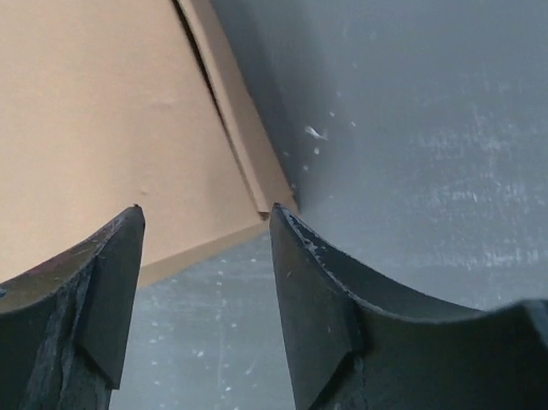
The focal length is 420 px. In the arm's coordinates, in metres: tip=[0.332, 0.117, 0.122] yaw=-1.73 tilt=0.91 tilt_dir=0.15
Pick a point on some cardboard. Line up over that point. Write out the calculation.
Cardboard: at (76, 94)
Where the gripper would land: (244, 201)
Offset right in the image ≈ -0.089 m
Offset up in the image ≈ 0.052 m
Image right, in the arm's axes = (cos(yaw), sin(yaw)) = (cos(-1.73), sin(-1.73)) = (-0.159, -0.987)
Image up, in the arm's axes = (-sin(yaw), cos(yaw)) = (0.987, -0.159)
Move = offset right × image right + offset up × image up = -0.089 × (-0.159, -0.987) + 0.052 × (0.987, -0.159) = (0.065, 0.080) m
New position = tip + move = (0.332, 0.117) + (0.065, 0.080) = (0.397, 0.197) m
Distance to move = √(0.065² + 0.080²) = 0.103 m
Lined up to begin with (within 0.02 m)? 0.103 ≥ 0.02, so no
